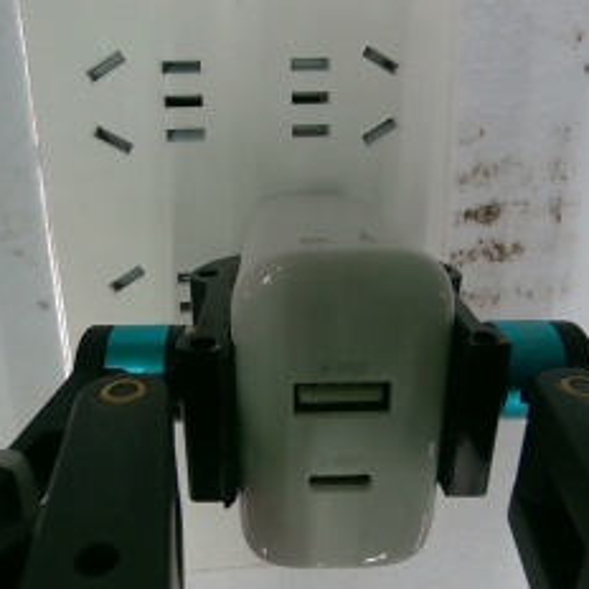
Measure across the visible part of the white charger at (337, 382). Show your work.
Real span ~ 3.1 cm
Opposite edges: (237, 382), (445, 382)
Span in pixels = 445 - 237 = 208 px
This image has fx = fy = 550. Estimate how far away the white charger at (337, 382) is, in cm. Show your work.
Distance = focal length * real span / span in pixels = 550 * 3.1 / 208 = 8.2 cm
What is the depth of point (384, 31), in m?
0.11
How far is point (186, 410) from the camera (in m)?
0.08
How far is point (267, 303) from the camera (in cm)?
7.6
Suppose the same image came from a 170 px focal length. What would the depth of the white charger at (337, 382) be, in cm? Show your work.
Distance = focal length * real span / span in pixels = 170 * 3.1 / 208 = 2.5 cm
